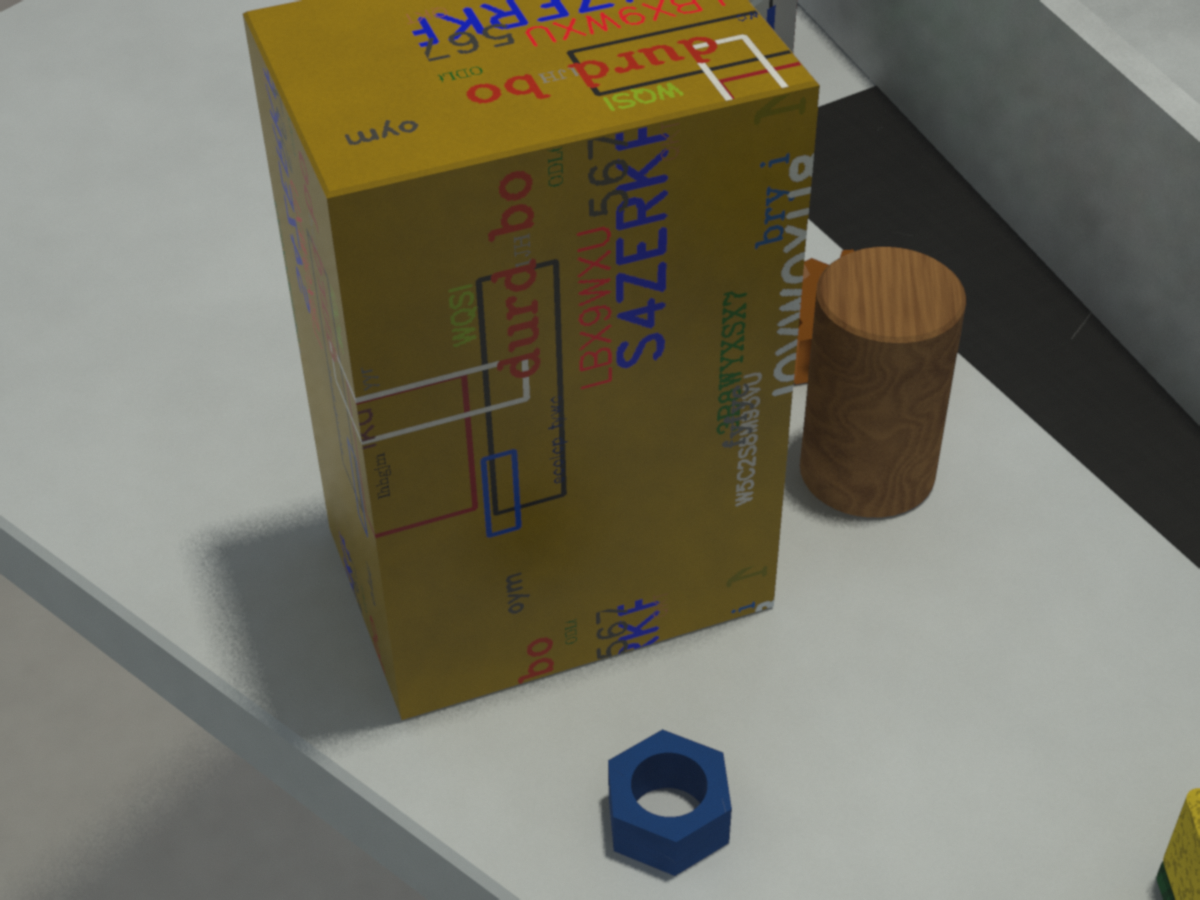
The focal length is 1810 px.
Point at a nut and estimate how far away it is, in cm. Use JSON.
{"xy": [673, 771], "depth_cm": 40.5}
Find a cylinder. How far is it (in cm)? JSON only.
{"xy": [880, 380], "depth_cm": 43.4}
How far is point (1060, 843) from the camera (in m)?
0.398
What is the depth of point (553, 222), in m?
0.339
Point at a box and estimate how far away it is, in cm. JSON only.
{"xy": [541, 315], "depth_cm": 35.4}
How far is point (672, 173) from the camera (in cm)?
34.2
